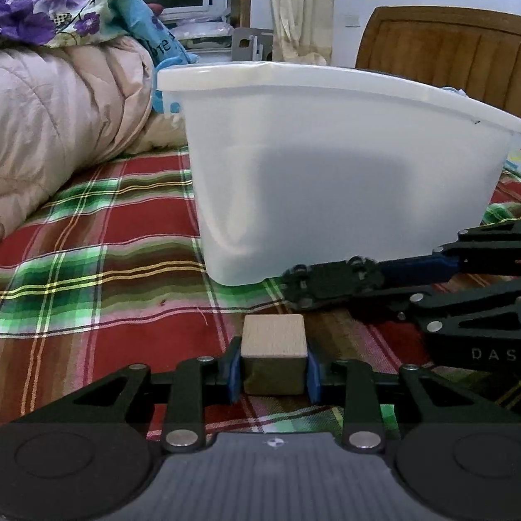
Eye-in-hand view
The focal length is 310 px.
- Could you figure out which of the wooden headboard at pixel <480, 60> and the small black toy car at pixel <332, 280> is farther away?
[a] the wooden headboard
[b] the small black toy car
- a
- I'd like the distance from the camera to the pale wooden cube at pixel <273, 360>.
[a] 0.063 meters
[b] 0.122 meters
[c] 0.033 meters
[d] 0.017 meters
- b
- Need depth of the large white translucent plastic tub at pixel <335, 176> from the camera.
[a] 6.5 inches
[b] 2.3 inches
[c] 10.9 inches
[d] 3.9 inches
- a
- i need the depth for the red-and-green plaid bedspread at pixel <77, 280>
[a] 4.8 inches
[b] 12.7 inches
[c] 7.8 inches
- c
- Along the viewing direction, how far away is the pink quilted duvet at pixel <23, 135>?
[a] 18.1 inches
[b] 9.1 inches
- b
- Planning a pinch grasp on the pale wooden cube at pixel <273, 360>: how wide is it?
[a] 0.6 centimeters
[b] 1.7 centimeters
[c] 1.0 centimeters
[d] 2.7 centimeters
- d
